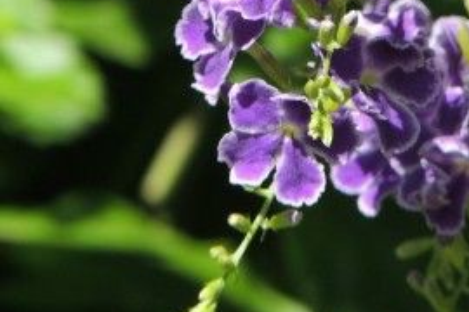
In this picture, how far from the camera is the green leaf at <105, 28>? about 539 millimetres
